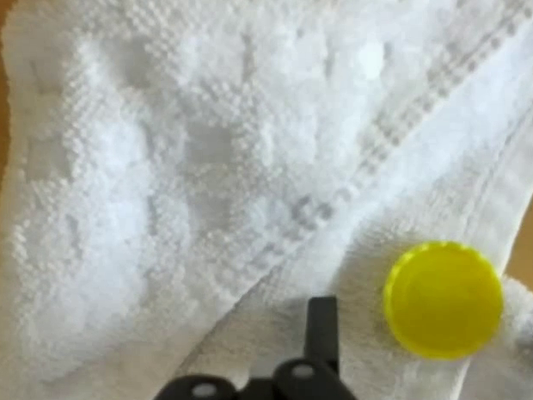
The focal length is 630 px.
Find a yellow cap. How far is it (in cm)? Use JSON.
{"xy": [444, 301], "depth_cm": 16.2}
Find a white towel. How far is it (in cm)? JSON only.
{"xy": [119, 224], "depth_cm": 13.5}
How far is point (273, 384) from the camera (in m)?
0.12
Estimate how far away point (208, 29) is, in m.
0.12
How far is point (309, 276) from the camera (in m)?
0.16
